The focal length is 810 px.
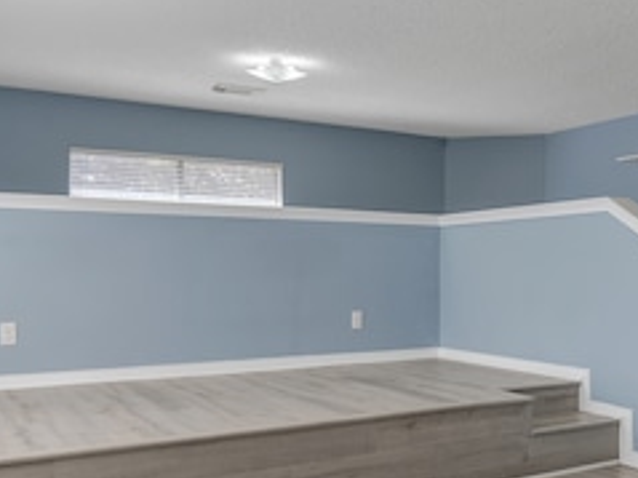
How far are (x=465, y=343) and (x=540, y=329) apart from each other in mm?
795

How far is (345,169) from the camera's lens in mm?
7682

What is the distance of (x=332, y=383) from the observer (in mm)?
4614

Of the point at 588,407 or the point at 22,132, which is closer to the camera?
the point at 588,407

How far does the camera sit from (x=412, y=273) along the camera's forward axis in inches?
221

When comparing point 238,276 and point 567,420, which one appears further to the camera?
point 238,276

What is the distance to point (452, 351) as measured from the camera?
548 centimetres

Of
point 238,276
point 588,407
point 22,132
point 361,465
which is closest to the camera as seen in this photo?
point 361,465

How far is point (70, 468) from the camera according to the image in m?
3.06

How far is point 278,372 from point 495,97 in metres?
2.70

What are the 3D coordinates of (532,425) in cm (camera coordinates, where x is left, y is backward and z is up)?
(-110, -395, -96)

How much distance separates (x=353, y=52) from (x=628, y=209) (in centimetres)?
198

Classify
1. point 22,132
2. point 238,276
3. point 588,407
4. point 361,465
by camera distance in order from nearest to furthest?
point 361,465
point 588,407
point 238,276
point 22,132

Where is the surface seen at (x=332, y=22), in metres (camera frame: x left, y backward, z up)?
(-0.11, -4.52, 1.16)

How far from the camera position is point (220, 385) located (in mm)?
4685

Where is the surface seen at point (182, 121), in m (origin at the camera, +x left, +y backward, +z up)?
(1.05, -7.08, 0.95)

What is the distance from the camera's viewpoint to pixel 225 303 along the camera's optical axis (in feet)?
16.9

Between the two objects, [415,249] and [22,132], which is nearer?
[415,249]

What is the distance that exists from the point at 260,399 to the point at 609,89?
11.5ft

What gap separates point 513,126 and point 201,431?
16.3ft

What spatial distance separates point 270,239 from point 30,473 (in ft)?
8.25

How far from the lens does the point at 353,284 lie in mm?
5451

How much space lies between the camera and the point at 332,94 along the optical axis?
633 cm
